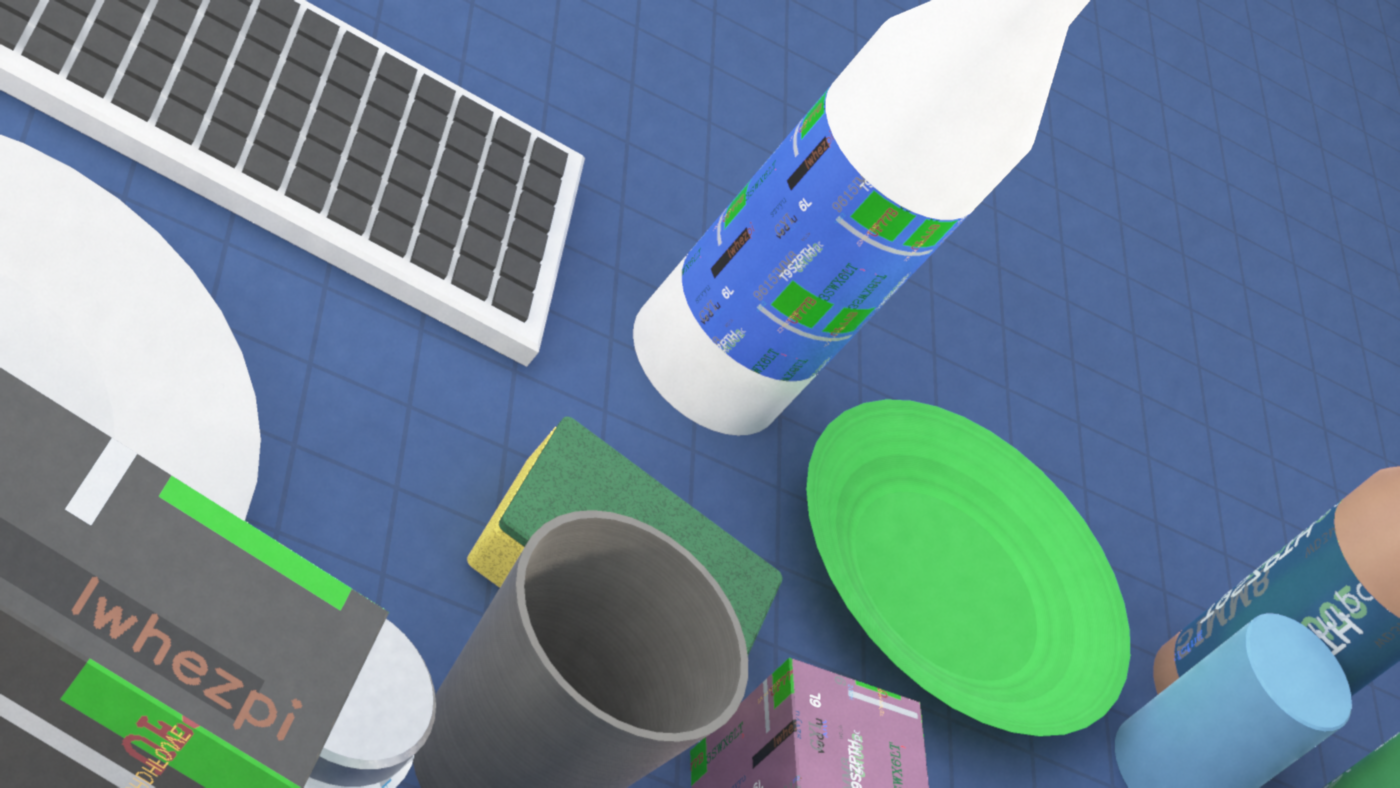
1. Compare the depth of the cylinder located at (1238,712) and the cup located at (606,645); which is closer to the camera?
the cup
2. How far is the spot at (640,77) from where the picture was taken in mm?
1228 millimetres
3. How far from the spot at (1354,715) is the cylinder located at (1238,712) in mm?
194 millimetres
